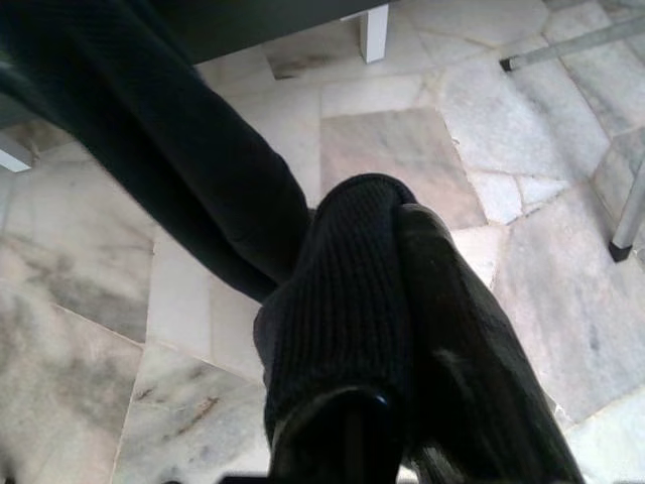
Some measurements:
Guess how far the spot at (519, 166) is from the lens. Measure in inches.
29 in
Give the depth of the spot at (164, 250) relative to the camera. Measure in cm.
74 cm
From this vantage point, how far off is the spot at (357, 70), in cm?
81 cm
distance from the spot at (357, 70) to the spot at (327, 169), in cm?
22 cm
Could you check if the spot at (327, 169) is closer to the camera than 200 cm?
yes
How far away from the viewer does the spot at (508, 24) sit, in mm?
823 mm
